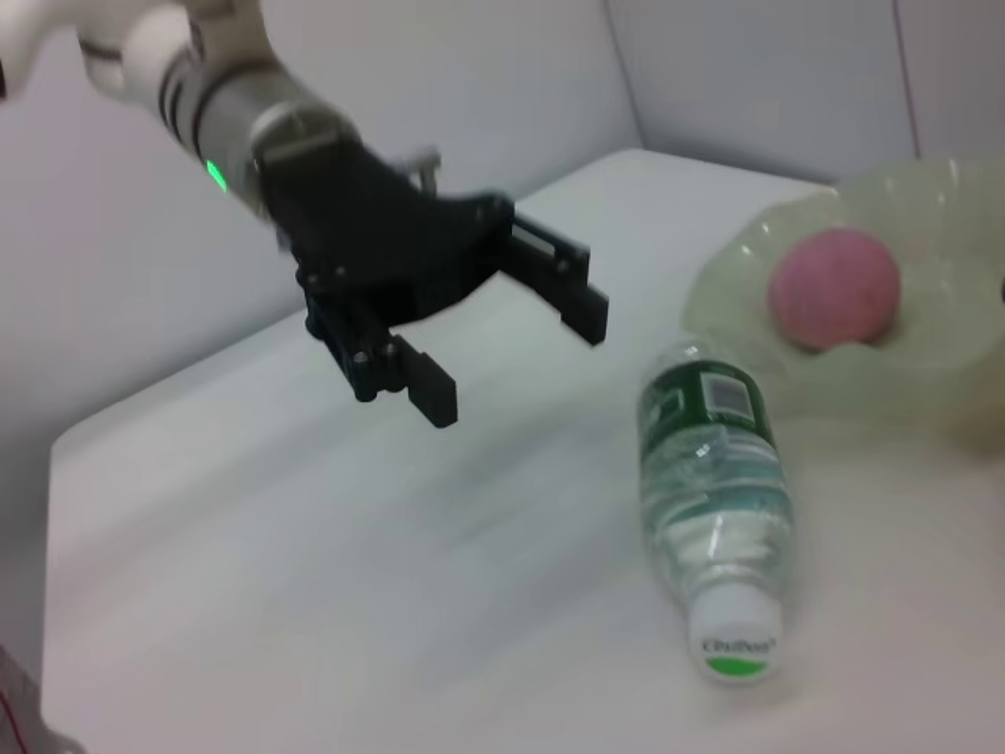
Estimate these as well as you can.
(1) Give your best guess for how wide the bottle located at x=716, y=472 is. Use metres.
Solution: ~0.058 metres
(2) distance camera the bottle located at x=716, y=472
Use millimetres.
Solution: ~374 millimetres
